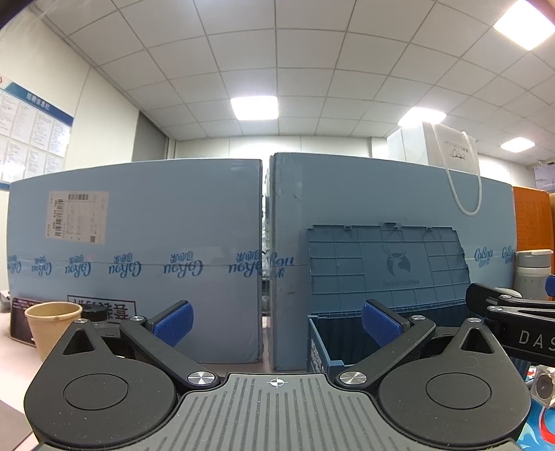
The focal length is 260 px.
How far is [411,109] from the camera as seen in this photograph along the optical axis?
2803 millimetres

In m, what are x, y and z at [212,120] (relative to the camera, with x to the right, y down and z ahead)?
(-0.964, -1.728, 3.384)

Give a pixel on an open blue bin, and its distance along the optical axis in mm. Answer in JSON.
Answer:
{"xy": [333, 343], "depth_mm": 236}

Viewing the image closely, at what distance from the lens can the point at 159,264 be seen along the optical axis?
0.31 metres

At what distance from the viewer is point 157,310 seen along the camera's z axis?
307 millimetres

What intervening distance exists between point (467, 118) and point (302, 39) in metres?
2.65

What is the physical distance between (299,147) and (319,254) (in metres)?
3.99

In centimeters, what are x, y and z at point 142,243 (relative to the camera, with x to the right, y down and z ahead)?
(-17.8, 0.4, 30.6)

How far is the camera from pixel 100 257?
29.8 cm

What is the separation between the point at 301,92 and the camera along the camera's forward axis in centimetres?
271.0

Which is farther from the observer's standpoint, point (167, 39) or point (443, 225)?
point (167, 39)

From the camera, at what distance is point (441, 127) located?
0.34 m

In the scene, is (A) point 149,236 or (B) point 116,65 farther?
(B) point 116,65

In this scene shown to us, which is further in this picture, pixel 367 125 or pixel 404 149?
pixel 367 125

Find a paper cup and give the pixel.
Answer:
(52,324)

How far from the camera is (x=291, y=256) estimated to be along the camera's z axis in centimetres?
29.9

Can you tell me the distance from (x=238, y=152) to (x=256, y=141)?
0.34m

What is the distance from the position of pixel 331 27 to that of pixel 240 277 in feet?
7.34

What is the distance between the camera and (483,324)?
78mm
